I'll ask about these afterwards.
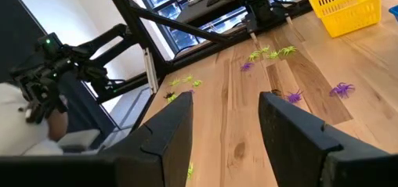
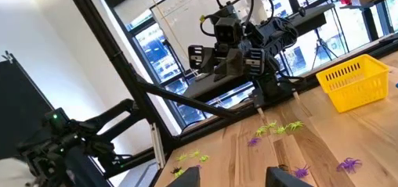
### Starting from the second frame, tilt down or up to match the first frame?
down

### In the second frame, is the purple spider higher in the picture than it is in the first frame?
no

